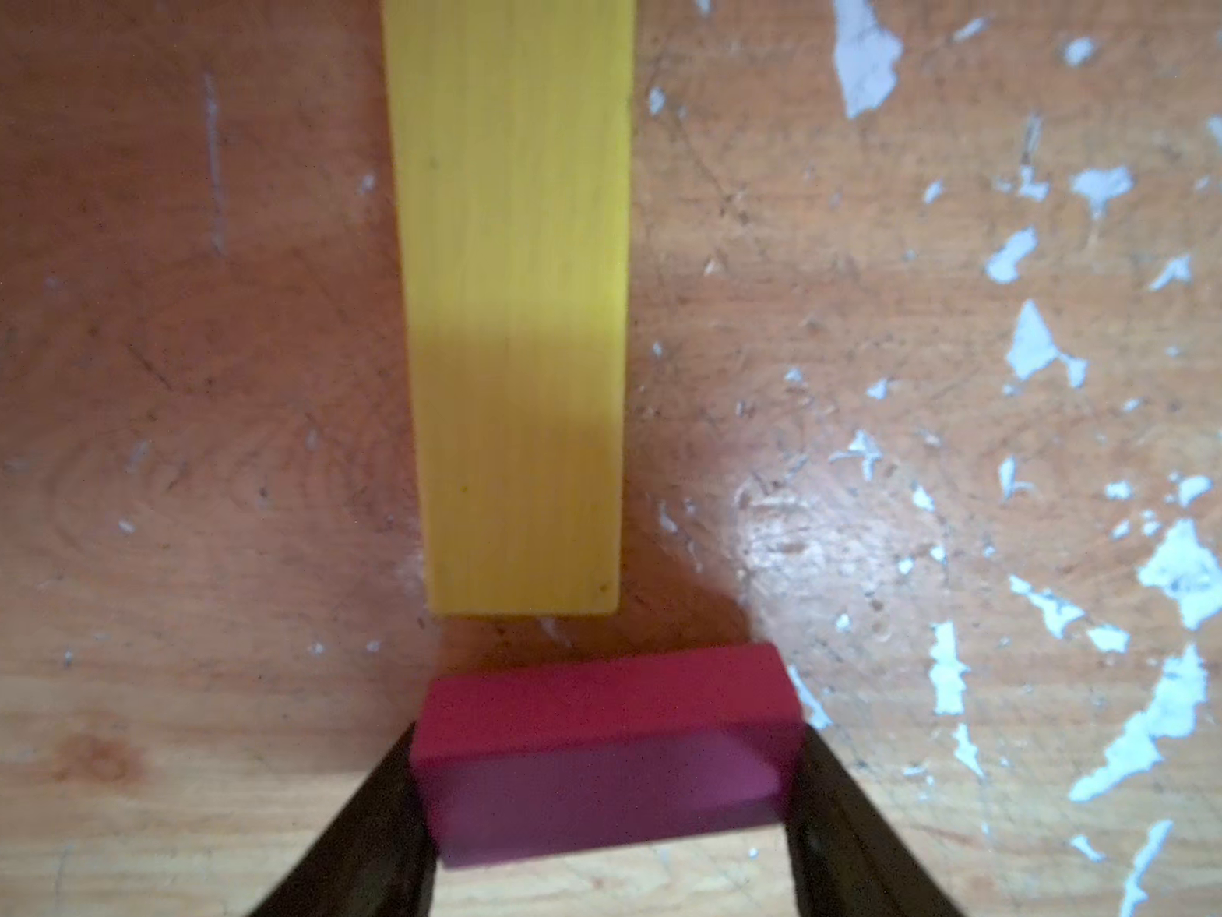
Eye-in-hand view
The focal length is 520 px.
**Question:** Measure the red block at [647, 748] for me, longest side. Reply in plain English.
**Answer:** 0.059 meters, roughly.

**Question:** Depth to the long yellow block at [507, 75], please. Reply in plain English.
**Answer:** The depth is 0.062 meters.

